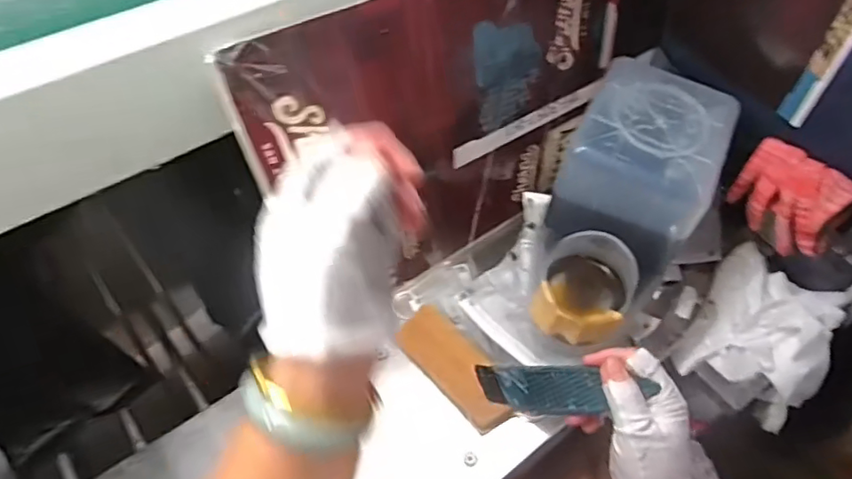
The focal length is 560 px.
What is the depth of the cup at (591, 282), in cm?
53.8
